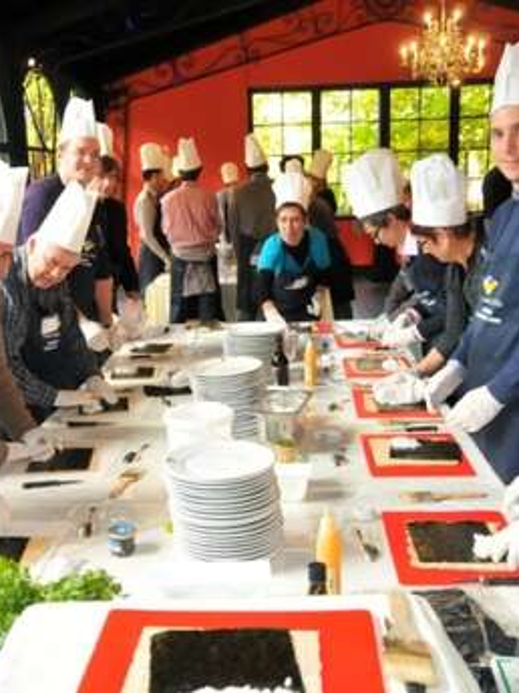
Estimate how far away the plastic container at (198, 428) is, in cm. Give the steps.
Edge pixels: (164, 428), (234, 414)
Real size ≈ 15.3 cm
Size in the image = √((234 - 164)² + (428 - 414)²) = 71 px
Focal length ≈ 770 px
Depth = focal length · real size / size in the image = 770 · 15.3 / 71 = 165.9 cm
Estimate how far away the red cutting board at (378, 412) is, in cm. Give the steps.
Edge pixels: (351, 402), (438, 415)
Real size ≈ 25.9 cm
Size in the image = √((438 - 351)² + (415 - 402)²) = 88 px
Depth = focal length · real size / size in the image = 770 · 25.9 / 88 = 226.6 cm
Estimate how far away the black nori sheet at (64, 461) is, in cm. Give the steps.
Edge pixels: (28, 463), (92, 461)
Real size ≈ 16.1 cm
Size in the image = √((92 - 28)² + (463 - 461)²) = 64 px
Depth = focal length · real size / size in the image = 770 · 16.1 / 64 = 193.7 cm
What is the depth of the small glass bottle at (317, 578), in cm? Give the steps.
Edge pixels: (316, 560), (316, 595)
Real size ≈ 4.8 cm
Size in the image = 595 - 560 = 35 px
Depth = focal length · real size / size in the image = 770 · 4.8 / 35 = 105.6 cm
